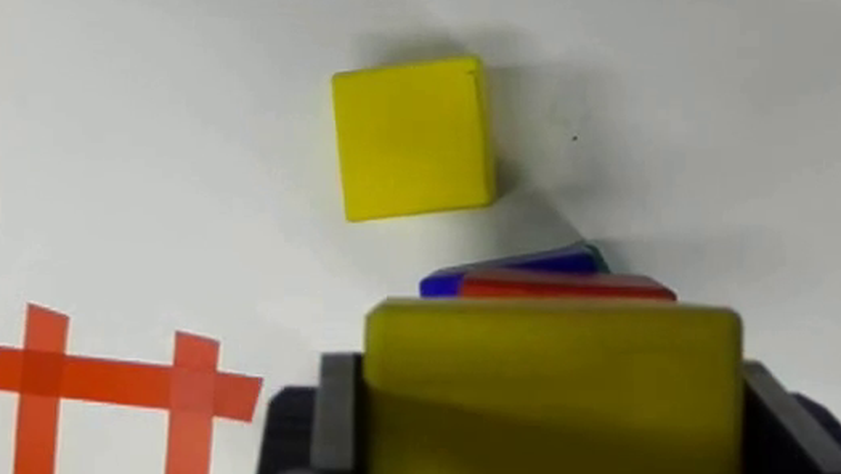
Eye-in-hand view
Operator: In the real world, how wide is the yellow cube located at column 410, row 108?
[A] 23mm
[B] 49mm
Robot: B
